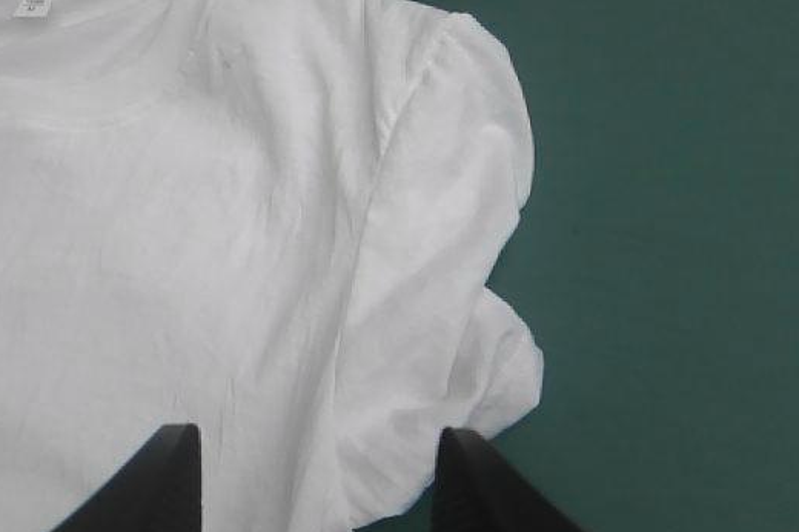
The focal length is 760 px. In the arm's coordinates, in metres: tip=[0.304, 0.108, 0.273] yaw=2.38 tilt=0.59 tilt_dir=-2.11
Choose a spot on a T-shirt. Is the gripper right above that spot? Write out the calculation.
T-shirt: pixel (142, 189)
Where the gripper would land: (375, 462)
Gap right in the image ≈ -0.105 m
Gap up in the image ≈ 0.116 m
Image right, in the arm's axes = (cos(yaw), sin(yaw)) = (cos(2.38), sin(2.38)) = (-0.724, 0.690)
Image up, in the arm's axes = (-sin(yaw), cos(yaw)) = (-0.690, -0.724)
Move = gap right × image right + gap up × image up = -0.105 × (-0.724, 0.690) + 0.116 × (-0.690, -0.724) = (-0.004, -0.156) m
Goal = tip + move = (0.304, 0.108) + (-0.004, -0.156) = (0.300, -0.048) m
Distance to move = √((-0.004)² + (-0.156)²) = 0.156 m
Lined up (within 0.02 m)? 0.156 ≥ 0.02, so no
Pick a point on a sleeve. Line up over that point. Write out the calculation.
Sleeve: pixel (435, 354)
Where the gripper would land: (375, 462)
Gap right in the image ≈ 0.024 m
Gap up in the image ≈ 0.042 m
Image right, in the arm's axes = (cos(yaw), sin(yaw)) = (cos(2.38), sin(2.38)) = (-0.724, 0.690)
Image up, in the arm's axes = (-sin(yaw), cos(yaw)) = (-0.690, -0.724)
Move = gap right × image right + gap up × image up = 0.024 × (-0.724, 0.690) + 0.042 × (-0.690, -0.724) = (-0.046, -0.014) m
Goal = tip + move = (0.304, 0.108) + (-0.046, -0.014) = (0.258, 0.094) m
Distance to move = √((-0.046)² + (-0.014)²) = 0.048 m
Lined up to begin with (within 0.02 m)? 0.048 ≥ 0.02, so no
